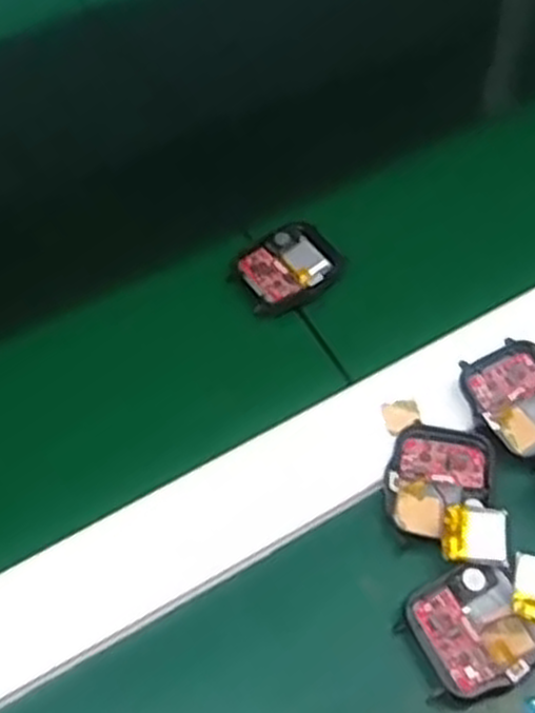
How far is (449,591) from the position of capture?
293 millimetres

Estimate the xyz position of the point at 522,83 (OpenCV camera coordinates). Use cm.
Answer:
(29.9, -31.9, 95.2)

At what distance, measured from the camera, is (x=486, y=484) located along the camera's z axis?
12.24 inches

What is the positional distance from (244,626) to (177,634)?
8.7cm

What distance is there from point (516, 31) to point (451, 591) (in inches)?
31.15

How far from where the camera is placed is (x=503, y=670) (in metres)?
0.278

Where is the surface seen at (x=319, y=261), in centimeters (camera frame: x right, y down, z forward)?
(2.3, -4.3, 37.3)

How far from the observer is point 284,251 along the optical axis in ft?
1.239

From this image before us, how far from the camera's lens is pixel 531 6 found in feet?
2.895

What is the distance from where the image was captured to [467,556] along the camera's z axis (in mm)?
290

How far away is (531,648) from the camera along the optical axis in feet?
0.939

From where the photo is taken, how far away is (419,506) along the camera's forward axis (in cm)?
31.4

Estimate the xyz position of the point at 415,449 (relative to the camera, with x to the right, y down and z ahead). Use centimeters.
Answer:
(5.5, 3.4, 31.8)

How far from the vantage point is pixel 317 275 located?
1.192ft
